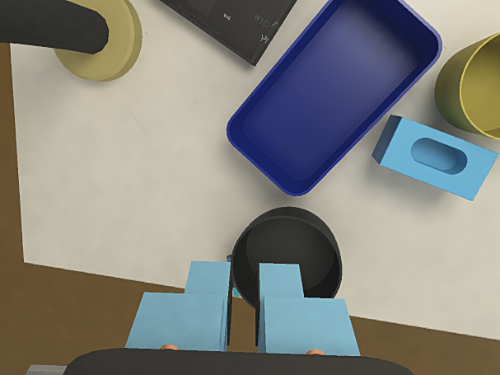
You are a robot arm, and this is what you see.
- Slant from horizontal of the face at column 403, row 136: 0 degrees
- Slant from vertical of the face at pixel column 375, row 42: 90 degrees
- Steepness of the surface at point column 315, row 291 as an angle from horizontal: 81 degrees
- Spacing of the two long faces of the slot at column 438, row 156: 20 millimeters
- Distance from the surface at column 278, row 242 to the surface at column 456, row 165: 177 millimeters
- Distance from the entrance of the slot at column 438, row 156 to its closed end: 23 millimeters
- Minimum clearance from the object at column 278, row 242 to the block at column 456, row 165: 73 millimeters
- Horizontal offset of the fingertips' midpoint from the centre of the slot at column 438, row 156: 116 millimeters
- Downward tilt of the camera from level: 74 degrees
